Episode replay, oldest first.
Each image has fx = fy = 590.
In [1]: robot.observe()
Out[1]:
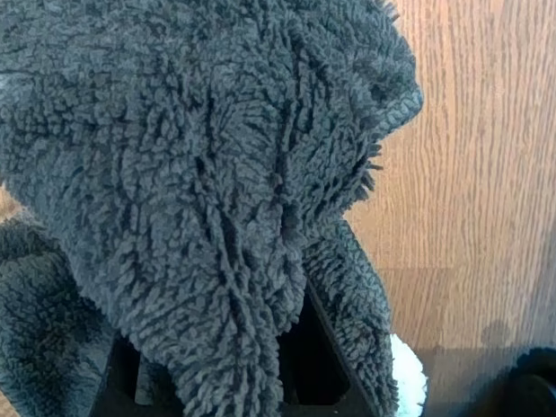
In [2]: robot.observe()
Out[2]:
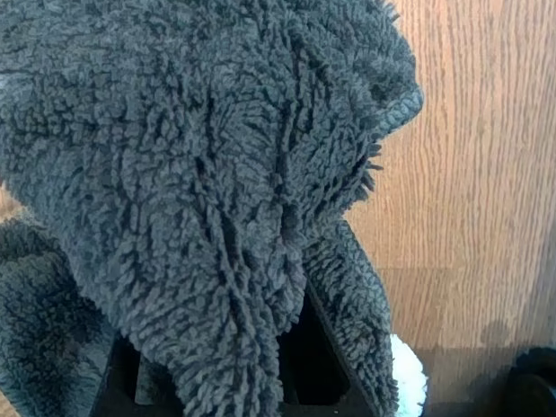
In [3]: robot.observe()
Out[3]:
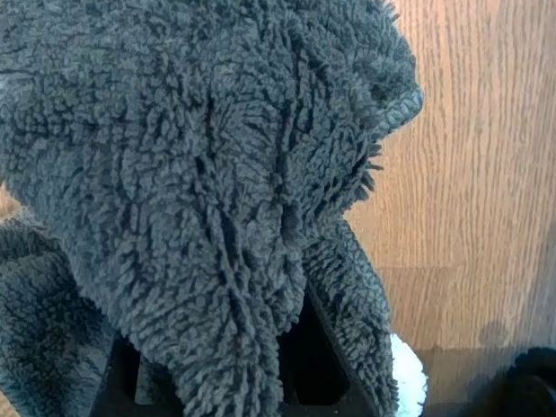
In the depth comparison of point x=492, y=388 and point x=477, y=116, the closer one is point x=477, y=116.
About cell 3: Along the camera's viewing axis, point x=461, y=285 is 560 millimeters out.
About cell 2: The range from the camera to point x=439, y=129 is 505 millimeters.
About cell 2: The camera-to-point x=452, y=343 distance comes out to 578 millimeters.
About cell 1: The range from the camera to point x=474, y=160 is 519 millimeters.
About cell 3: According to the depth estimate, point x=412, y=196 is 522 millimeters from the camera.
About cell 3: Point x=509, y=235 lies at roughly 550 millimeters from the camera.
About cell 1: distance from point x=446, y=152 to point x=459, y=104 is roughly 38 millimeters
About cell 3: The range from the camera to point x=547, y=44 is 497 millimeters.
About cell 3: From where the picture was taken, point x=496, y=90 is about 503 millimeters away.
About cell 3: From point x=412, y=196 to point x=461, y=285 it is 101 millimeters.
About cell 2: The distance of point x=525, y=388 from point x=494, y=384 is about 56 millimeters.
